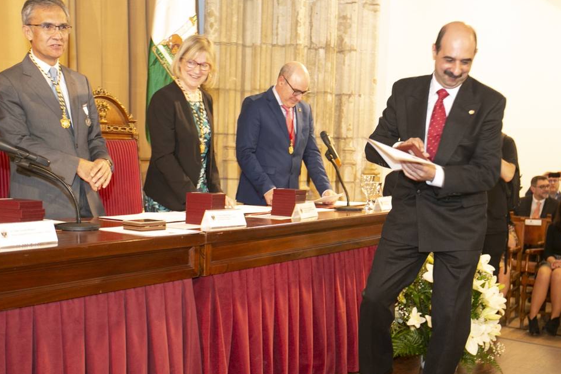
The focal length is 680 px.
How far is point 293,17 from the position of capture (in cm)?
507

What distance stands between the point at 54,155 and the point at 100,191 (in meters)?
1.23

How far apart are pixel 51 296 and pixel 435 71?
5.38ft

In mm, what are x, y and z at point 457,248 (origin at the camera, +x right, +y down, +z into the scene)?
(652, 226, 2495)

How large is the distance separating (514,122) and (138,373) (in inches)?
324

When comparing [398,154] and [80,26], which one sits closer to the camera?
[398,154]

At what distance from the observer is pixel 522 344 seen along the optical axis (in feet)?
14.4

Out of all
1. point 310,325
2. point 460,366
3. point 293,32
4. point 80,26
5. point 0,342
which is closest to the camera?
point 0,342

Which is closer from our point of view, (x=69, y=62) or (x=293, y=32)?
(x=69, y=62)

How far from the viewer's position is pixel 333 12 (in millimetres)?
5413

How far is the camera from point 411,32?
6.74m

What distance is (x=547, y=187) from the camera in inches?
268

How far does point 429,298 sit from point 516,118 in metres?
6.71

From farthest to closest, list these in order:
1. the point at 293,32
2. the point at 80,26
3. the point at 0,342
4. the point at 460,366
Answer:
the point at 293,32, the point at 80,26, the point at 460,366, the point at 0,342

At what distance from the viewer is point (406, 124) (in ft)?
8.70

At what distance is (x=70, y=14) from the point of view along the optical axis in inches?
165

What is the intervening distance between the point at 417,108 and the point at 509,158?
144cm

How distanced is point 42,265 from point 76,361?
1.04 ft

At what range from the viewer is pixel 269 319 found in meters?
2.68

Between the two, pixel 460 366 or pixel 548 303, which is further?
pixel 548 303

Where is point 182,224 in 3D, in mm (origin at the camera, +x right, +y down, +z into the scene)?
(-360, 140, 2511)

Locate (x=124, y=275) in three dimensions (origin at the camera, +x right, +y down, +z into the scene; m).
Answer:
(-0.47, 0.27, 2.07)

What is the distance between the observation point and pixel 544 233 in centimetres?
557
